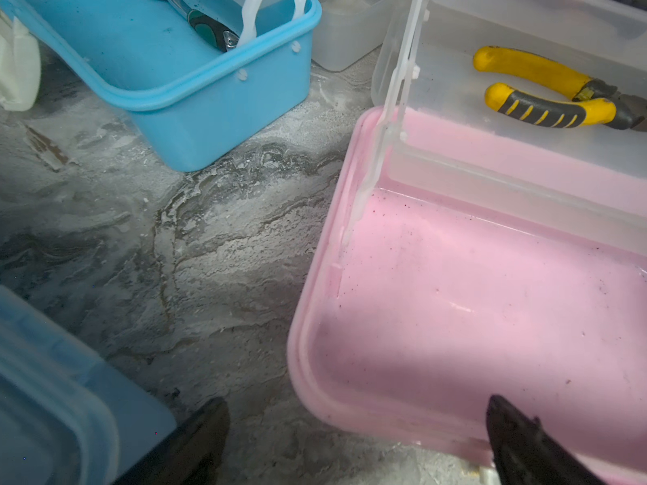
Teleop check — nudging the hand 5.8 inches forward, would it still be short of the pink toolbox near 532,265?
nope
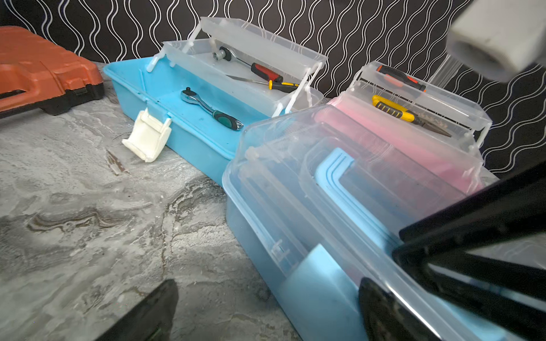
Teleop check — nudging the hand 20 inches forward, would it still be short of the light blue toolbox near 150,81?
nope
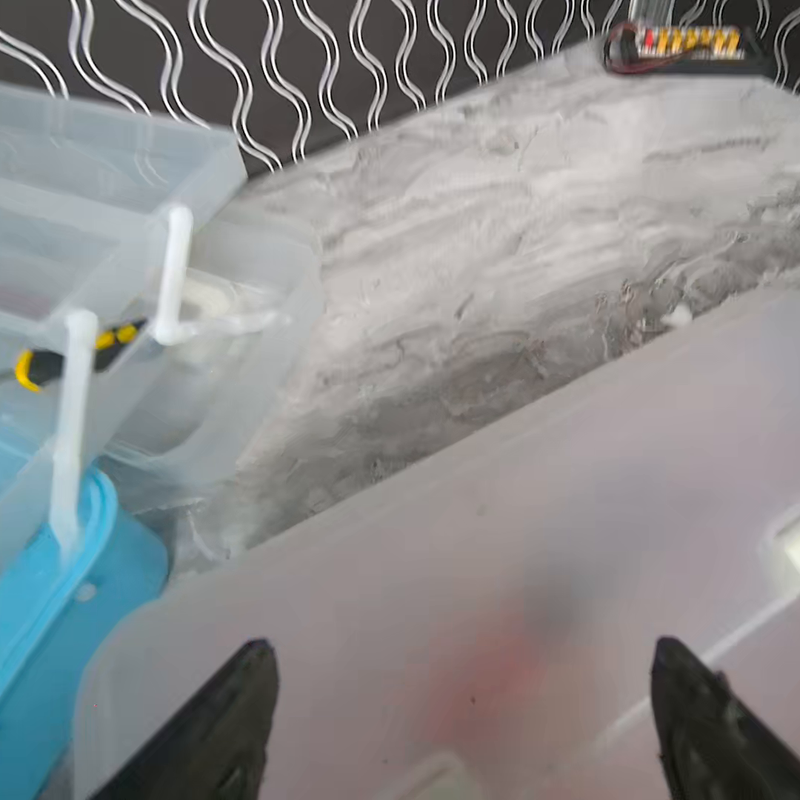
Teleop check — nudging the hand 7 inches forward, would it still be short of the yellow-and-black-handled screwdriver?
nope
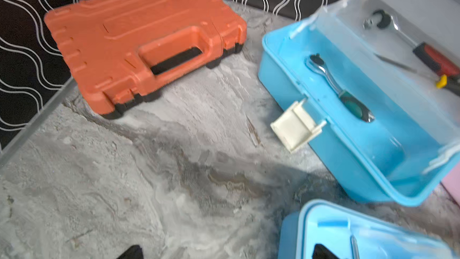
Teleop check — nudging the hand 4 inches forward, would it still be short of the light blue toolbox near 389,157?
yep
